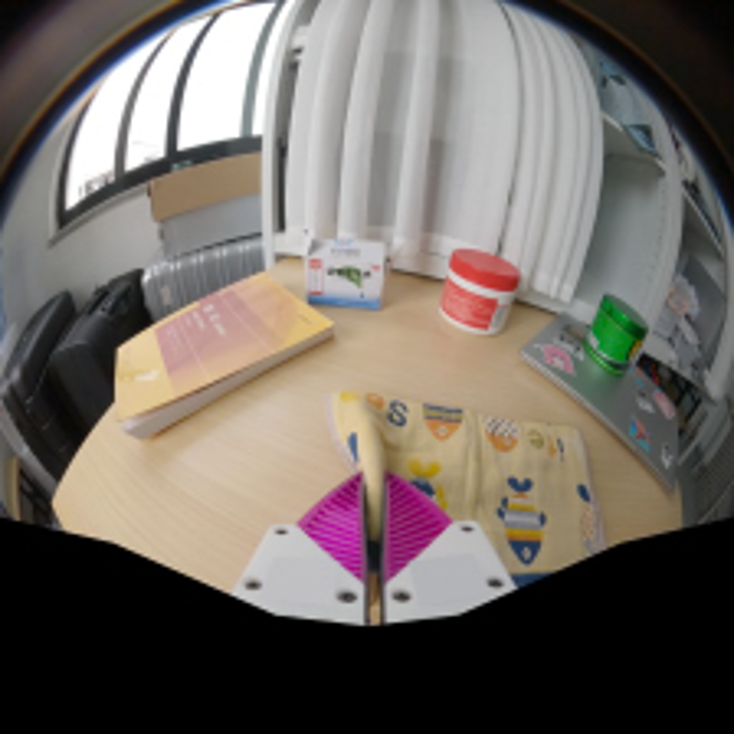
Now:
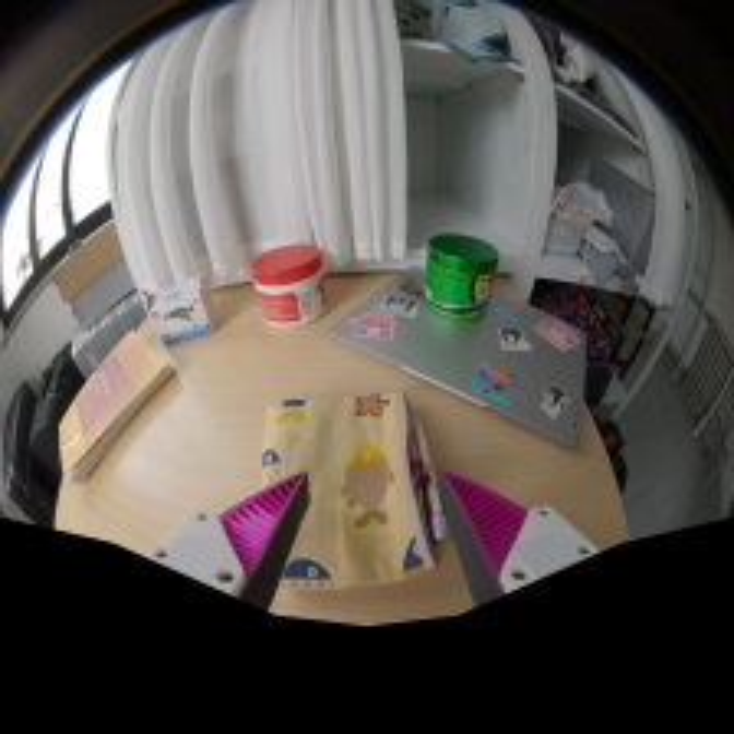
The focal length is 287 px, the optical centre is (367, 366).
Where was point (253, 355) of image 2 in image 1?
[439, 350]
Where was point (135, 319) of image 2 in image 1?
[234, 270]
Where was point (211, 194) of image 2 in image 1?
[418, 166]
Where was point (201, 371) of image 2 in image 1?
[373, 348]
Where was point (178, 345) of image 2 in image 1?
[331, 310]
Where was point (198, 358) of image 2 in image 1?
[364, 332]
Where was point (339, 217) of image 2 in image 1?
[536, 245]
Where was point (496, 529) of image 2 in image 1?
on the gripper
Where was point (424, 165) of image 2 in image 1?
hidden
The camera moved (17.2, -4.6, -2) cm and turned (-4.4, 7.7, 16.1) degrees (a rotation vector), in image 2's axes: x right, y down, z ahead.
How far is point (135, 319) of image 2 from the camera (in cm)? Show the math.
Same point in image 1: (234, 270)
Lens distortion: too large to triangulate
Estimated depth ≈ 61.2 cm
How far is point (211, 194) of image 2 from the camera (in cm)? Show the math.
Same point in image 1: (418, 166)
Lens distortion: too large to triangulate
Estimated depth ≈ 31.0 cm
